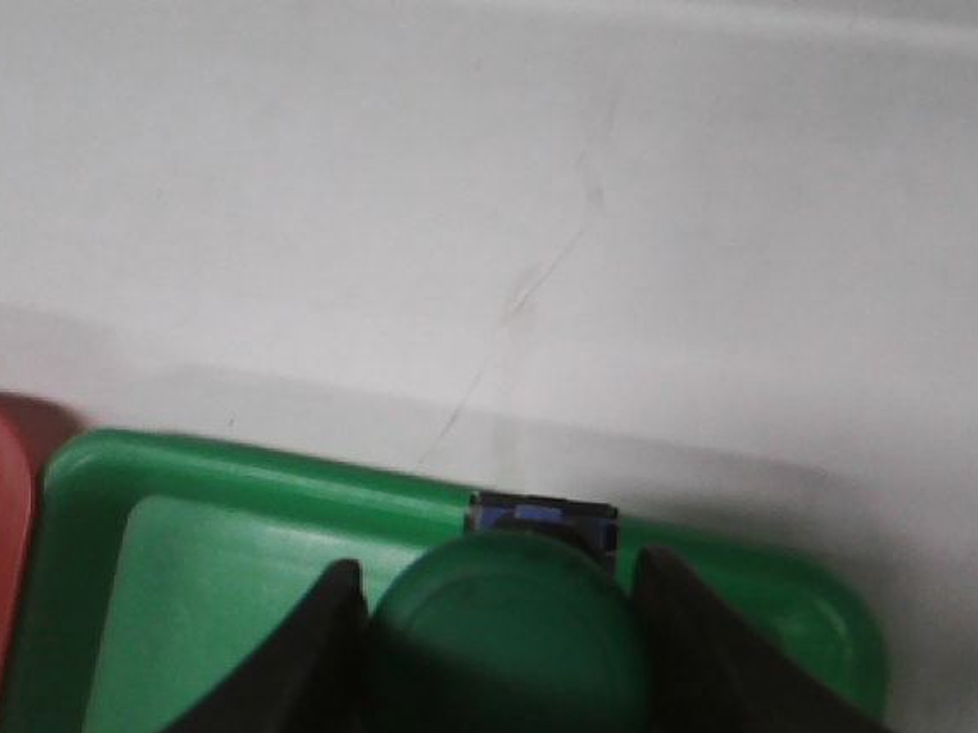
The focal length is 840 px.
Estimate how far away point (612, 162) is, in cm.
27.5
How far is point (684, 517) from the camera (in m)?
0.26
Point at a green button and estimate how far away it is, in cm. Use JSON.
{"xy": [506, 698], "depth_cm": 10.2}
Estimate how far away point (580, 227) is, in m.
0.27
